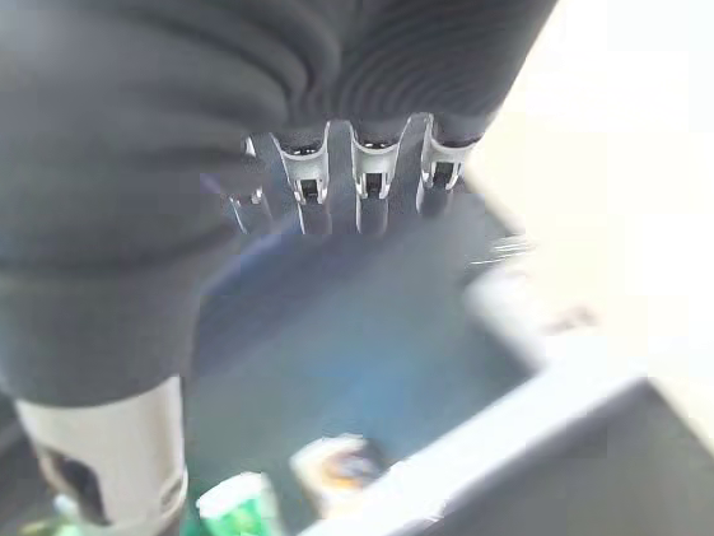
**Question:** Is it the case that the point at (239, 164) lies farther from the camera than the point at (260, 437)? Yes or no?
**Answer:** No.

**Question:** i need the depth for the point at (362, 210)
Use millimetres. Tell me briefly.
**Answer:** Estimated at 194mm.

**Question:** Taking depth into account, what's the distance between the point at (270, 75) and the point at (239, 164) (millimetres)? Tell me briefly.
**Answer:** About 13mm.

